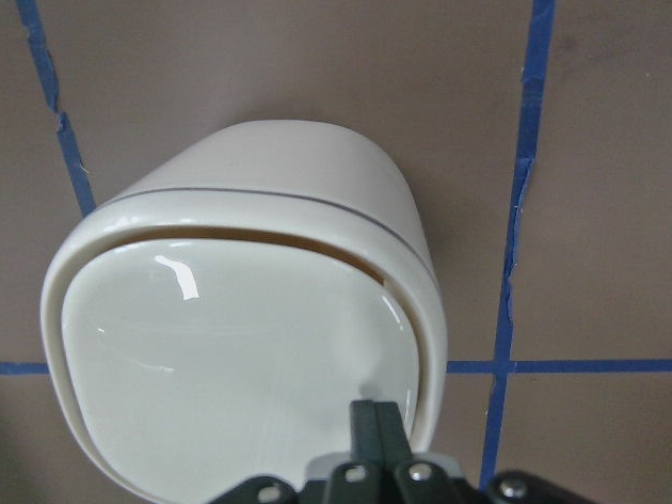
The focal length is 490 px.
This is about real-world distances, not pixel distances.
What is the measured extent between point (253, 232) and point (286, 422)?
0.067 metres

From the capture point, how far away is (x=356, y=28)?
22.9 cm

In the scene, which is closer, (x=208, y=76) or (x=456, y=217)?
(x=208, y=76)

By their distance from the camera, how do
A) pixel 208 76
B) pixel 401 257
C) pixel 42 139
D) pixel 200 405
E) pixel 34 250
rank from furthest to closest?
1. pixel 34 250
2. pixel 42 139
3. pixel 208 76
4. pixel 200 405
5. pixel 401 257

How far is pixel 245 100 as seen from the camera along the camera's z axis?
0.248 metres

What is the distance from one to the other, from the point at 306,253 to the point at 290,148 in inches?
2.81

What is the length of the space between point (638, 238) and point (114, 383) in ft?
0.869

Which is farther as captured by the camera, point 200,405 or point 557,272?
point 557,272

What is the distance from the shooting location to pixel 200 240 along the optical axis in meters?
0.132

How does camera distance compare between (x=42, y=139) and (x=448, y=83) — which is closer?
(x=448, y=83)

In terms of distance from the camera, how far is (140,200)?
137mm

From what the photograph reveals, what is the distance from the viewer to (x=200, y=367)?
152 mm

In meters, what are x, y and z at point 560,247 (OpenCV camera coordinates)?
(0.125, -0.003, 0.273)

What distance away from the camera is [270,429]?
0.162 metres

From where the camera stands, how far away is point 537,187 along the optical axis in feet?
0.847

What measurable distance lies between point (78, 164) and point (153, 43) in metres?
0.081

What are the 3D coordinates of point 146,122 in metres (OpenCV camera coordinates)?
(-0.099, -0.068, 0.257)

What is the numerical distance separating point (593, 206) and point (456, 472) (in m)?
0.192

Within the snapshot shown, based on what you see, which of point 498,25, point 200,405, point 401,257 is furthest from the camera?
point 498,25

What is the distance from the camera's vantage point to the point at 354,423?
0.466ft

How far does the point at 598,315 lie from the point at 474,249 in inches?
3.51

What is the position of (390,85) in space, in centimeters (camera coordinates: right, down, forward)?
(2.7, -8.1, 24.0)

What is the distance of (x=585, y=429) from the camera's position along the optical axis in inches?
13.20
